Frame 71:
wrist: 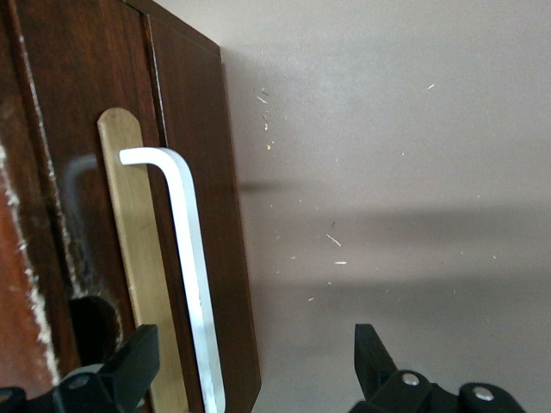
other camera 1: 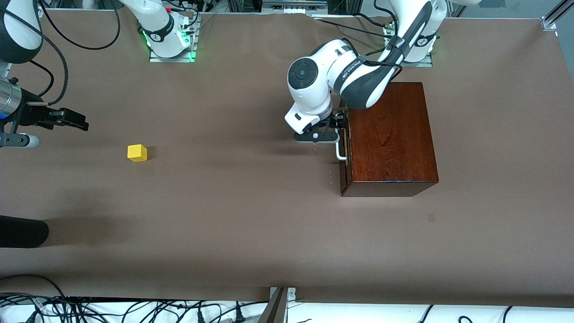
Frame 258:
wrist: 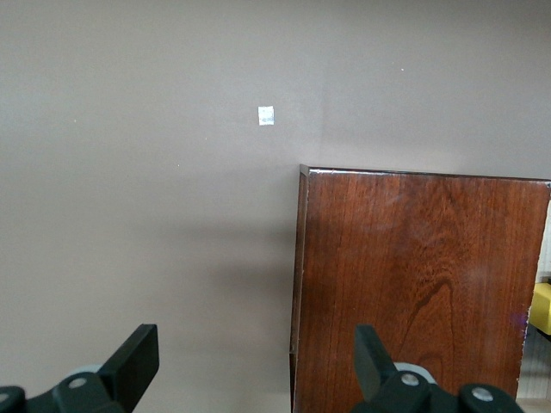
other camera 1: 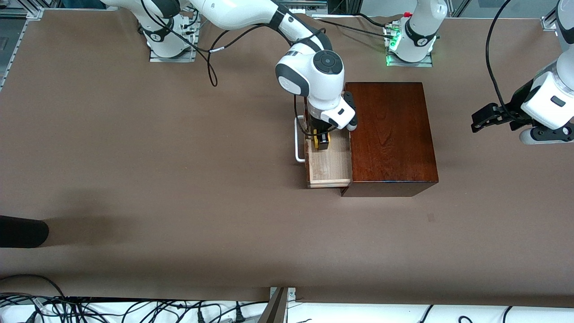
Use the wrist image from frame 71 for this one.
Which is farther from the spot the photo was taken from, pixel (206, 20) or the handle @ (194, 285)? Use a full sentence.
In terms of distance to the camera, between pixel (206, 20) and the handle @ (194, 285) the larger belongs to pixel (206, 20).

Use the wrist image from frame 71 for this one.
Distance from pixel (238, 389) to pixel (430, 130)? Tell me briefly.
Measured point to point, pixel (430, 130) and pixel (238, 389) are 0.274m apart.

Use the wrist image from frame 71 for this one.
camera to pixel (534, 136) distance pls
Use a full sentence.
From the look of it, pixel (534, 136) is 0.254m from the camera.

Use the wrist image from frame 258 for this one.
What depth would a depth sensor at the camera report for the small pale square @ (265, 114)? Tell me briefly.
The scene depth at the small pale square @ (265, 114) is 0.539m.

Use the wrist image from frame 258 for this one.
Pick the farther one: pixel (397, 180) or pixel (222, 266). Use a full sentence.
As for pixel (397, 180) and pixel (222, 266), the farther away is pixel (222, 266).

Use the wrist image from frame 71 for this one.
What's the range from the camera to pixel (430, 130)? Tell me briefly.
In camera coordinates, pixel (430, 130) has a depth of 0.271m.

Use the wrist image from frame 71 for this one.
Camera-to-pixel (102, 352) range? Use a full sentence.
Relative to the camera, pixel (102, 352) sits at a depth of 0.148m.

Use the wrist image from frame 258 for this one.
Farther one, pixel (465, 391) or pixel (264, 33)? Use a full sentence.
Between pixel (465, 391) and pixel (264, 33), the greater distance from the camera belongs to pixel (264, 33).

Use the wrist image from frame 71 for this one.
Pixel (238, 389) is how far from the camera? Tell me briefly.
The distance from the camera to pixel (238, 389) is 0.291m.

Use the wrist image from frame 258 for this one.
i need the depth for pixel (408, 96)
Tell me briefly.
The scene depth at pixel (408, 96) is 0.534m.

